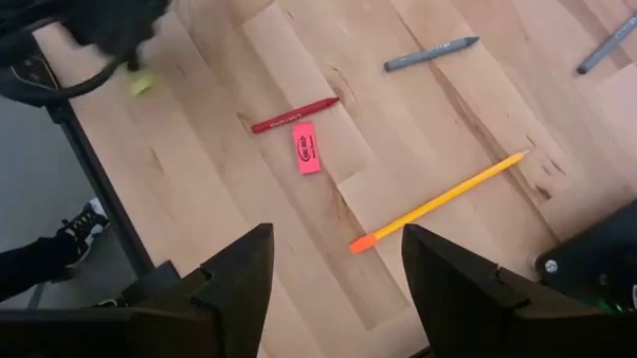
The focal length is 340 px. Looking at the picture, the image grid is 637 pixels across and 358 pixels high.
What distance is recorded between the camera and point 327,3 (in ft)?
1.11

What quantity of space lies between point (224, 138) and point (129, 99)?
0.12 metres

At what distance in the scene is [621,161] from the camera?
299 mm

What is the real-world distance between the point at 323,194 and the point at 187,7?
242 mm

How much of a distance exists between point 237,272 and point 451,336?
0.05 m

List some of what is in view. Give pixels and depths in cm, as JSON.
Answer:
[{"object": "pink eraser", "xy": [306, 149], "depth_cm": 32.3}]

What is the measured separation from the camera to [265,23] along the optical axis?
342 mm

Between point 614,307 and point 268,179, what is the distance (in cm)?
30.0

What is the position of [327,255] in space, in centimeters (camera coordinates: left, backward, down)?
(-0.8, -31.8, 7.1)

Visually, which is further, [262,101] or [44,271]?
[44,271]

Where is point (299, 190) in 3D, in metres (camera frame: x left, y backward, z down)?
(0.018, -0.326, 0.011)

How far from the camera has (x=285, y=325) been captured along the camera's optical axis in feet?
1.04

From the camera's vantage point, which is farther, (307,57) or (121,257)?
(121,257)

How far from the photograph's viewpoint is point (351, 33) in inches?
13.08

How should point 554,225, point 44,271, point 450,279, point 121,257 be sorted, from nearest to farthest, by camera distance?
point 450,279 < point 554,225 < point 44,271 < point 121,257

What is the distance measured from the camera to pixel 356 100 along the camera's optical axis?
32.7 centimetres

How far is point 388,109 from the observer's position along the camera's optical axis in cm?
32.3

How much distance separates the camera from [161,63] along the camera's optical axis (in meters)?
0.35
